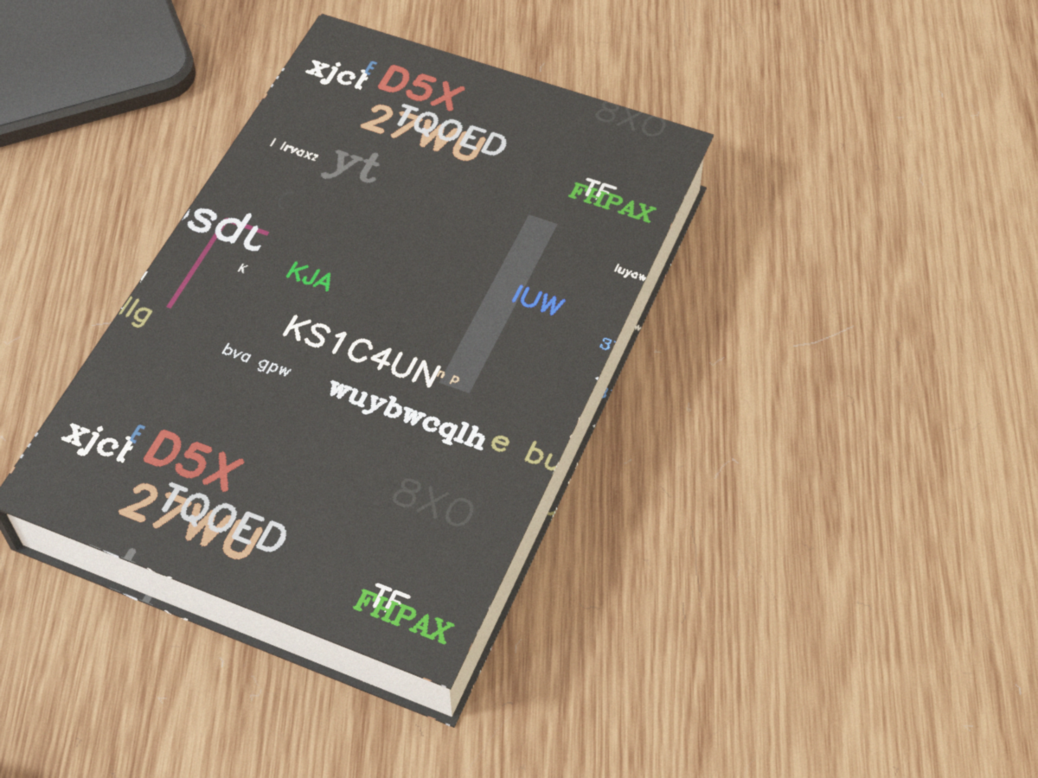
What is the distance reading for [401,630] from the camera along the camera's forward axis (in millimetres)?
385

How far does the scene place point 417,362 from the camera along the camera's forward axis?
424 mm

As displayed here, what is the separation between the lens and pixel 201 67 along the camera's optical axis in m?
0.511

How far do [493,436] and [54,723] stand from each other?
0.123m

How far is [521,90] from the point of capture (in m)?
0.474

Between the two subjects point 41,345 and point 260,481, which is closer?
point 260,481

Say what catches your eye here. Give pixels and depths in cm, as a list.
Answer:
- book (365, 364): 42.4 cm

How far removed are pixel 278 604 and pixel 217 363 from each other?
6.9 centimetres

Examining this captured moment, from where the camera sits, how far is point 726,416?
0.443 meters

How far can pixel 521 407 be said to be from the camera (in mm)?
417

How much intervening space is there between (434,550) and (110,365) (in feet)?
0.319

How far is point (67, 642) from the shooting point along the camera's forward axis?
40.9cm

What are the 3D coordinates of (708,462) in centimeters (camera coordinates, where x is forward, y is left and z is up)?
(43.5, -4.9, -1.9)

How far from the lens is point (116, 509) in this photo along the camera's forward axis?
15.83 inches

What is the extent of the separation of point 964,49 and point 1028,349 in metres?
0.110

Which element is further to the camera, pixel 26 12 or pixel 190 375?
pixel 26 12

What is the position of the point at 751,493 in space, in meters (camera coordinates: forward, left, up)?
(0.431, -0.059, -0.026)

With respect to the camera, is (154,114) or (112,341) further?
(154,114)
